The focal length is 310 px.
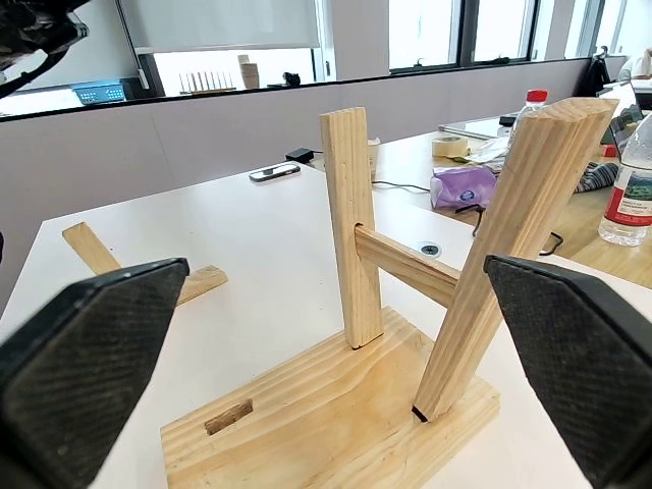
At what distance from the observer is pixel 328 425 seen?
0.790ft

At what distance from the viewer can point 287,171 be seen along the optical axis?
1009 millimetres

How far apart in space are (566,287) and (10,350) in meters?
0.102

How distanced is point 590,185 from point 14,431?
2.973 ft

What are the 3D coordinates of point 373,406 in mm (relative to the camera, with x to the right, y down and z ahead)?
(32, 124, 249)

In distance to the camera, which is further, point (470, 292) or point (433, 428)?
point (433, 428)

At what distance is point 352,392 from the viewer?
263 millimetres

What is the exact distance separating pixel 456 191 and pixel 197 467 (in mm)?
609

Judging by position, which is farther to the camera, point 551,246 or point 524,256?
point 551,246

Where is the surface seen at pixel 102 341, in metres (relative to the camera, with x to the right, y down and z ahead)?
(-0.046, 0.018, 0.061)

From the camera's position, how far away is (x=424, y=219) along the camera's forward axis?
0.597 meters

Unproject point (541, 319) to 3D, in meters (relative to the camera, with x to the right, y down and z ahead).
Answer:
(0.049, 0.016, 0.073)

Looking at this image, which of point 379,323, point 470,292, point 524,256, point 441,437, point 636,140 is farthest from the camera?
point 636,140

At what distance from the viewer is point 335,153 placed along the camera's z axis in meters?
0.229

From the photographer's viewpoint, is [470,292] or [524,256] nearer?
[524,256]

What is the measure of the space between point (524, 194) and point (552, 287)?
6.8cm

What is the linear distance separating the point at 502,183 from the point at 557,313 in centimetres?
7.9

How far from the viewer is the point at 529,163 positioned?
0.121 metres

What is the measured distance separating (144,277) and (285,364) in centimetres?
24.5

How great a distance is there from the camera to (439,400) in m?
0.212

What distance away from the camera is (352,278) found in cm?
27.0

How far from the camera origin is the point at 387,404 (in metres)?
0.250

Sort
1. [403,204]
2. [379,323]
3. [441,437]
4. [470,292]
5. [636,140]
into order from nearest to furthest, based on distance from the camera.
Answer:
1. [470,292]
2. [441,437]
3. [379,323]
4. [636,140]
5. [403,204]
